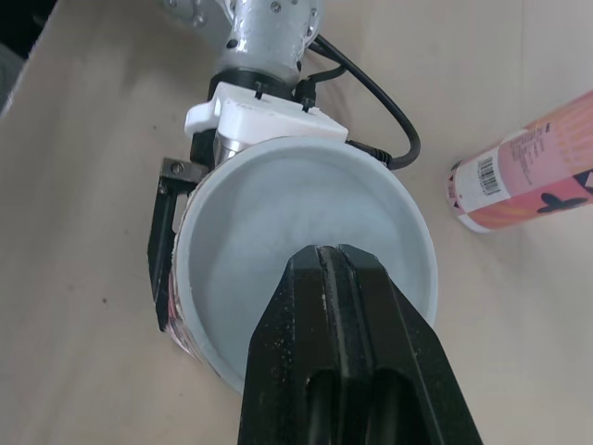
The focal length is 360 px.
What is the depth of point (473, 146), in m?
0.310
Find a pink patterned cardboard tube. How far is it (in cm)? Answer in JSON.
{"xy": [534, 173], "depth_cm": 22.5}
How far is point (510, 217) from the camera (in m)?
0.257
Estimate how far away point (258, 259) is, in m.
0.103
